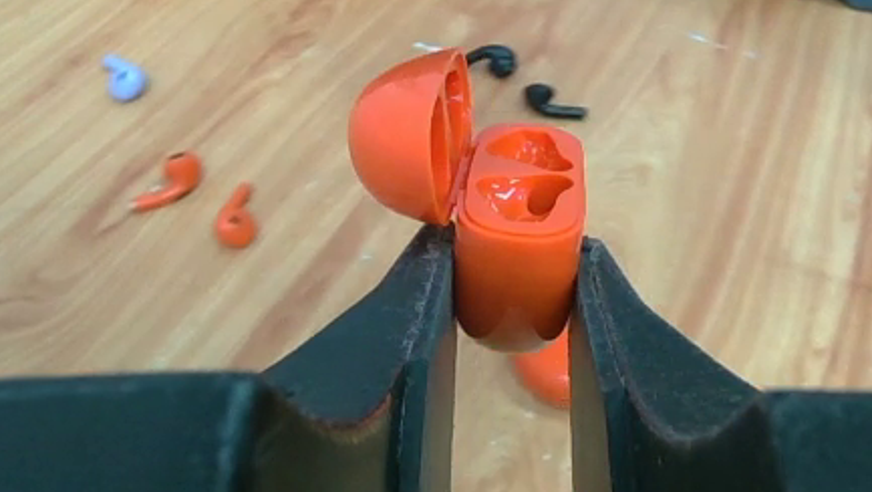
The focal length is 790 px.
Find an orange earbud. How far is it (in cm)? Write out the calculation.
Pixel: (182, 172)
Opposite edges: (152, 208), (196, 155)
Size in pixels = sqrt((196 - 152)^2 + (208 - 155)^2) = 69 px
Actual size ≈ 2.8 cm
Depth = focal length * actual size / size in pixels = 790 * 2.8 / 69 = 32.1 cm
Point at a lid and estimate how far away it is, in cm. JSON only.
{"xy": [411, 117], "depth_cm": 12.3}
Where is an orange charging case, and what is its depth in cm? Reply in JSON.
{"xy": [504, 182], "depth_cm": 12.7}
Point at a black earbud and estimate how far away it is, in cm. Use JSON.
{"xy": [536, 93], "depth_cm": 38.5}
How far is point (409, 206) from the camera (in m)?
0.125
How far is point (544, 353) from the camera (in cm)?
28.2
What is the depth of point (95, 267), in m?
0.310
